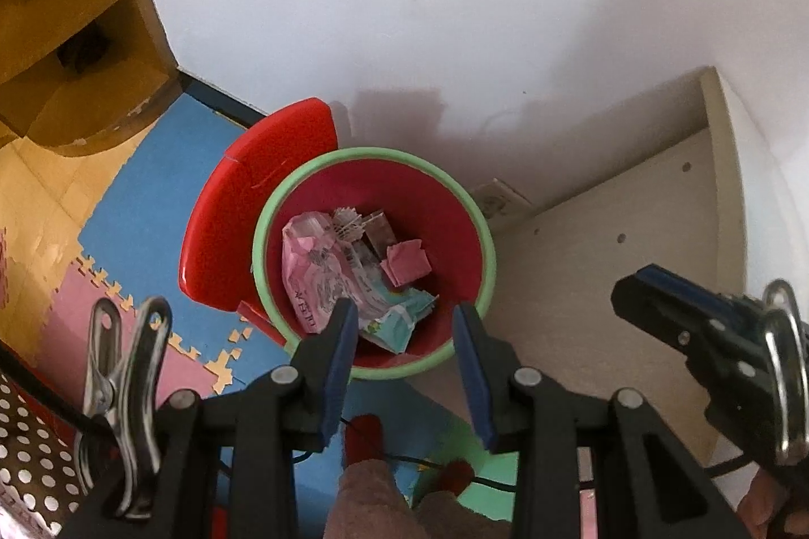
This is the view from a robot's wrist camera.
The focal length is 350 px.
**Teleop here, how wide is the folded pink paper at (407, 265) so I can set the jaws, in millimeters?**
Maybe 69 mm.

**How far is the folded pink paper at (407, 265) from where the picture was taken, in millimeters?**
The folded pink paper at (407, 265) sits about 503 mm away.

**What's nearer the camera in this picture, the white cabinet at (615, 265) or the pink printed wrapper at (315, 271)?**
Looks like the white cabinet.

